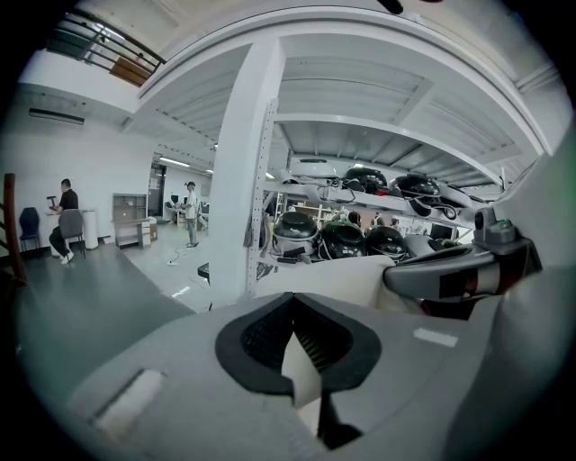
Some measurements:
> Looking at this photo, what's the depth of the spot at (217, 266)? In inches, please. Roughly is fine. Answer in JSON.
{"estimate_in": 29}
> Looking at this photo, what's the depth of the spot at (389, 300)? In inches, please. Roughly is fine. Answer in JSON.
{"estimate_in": 4}
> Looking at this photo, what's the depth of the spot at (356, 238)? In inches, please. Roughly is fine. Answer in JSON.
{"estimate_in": 29}
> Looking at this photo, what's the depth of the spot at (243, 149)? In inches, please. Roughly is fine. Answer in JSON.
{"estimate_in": 24}
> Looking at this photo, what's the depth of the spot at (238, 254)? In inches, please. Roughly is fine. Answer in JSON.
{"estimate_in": 28}
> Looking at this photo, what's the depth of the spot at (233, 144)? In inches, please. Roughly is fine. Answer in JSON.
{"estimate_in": 25}
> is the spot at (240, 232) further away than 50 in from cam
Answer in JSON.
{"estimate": false}
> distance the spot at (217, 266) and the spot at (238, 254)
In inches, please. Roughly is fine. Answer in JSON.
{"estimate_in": 7}
